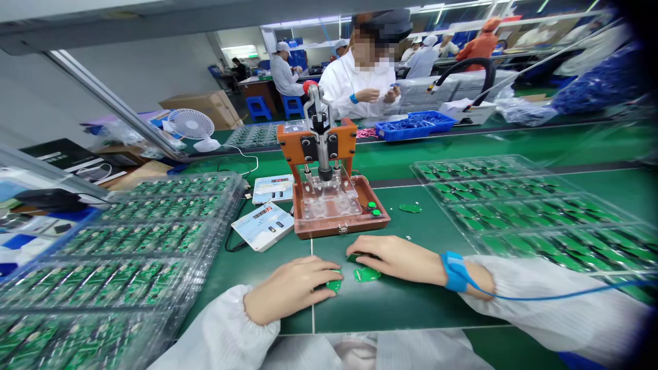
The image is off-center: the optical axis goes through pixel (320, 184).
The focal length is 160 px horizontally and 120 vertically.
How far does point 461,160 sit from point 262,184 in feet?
2.104

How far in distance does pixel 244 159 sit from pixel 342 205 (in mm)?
564

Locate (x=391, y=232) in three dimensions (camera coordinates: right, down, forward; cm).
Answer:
(16.2, 14.5, 36.6)

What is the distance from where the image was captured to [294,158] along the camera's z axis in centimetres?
27.7

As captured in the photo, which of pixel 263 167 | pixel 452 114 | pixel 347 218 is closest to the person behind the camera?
pixel 347 218

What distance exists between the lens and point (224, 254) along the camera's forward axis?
0.356 metres

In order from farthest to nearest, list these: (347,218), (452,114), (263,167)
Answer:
(452,114)
(263,167)
(347,218)

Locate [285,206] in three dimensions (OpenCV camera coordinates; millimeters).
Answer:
(-91, 75, 430)

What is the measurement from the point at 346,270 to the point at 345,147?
0.306 m

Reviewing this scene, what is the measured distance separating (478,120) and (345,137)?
904 mm

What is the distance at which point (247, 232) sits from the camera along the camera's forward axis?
36.9 centimetres

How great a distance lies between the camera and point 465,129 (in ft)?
2.567

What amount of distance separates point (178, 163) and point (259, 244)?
77.1cm

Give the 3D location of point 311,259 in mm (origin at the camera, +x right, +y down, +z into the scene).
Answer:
(-15, 171, 276)

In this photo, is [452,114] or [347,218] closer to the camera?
[347,218]

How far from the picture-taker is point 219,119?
178.4 centimetres

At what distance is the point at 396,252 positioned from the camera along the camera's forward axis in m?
0.241

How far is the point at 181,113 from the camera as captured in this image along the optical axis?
25.00 inches

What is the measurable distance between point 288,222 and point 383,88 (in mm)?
1023

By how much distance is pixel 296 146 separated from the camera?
25.5 cm

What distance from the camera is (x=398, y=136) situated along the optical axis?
67.0 cm
